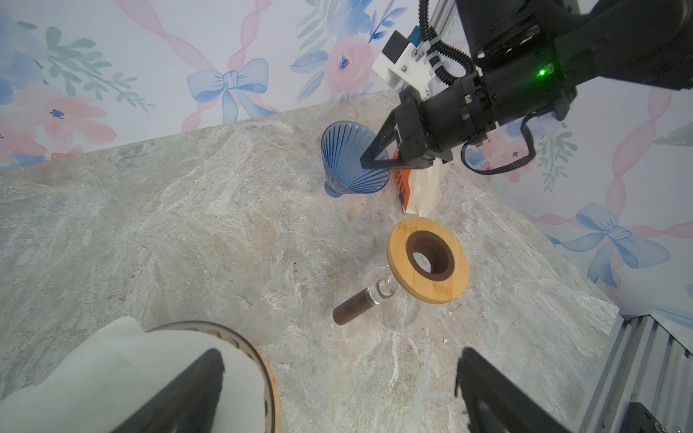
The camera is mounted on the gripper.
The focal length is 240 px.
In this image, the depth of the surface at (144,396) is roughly 12.0 cm.
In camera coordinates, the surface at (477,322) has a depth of 38.8 cm.
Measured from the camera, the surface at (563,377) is 37.6 cm away.
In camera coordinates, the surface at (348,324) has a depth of 33.9 cm.
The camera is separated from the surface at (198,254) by 33.9 cm.
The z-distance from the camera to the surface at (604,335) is 43.5 cm.
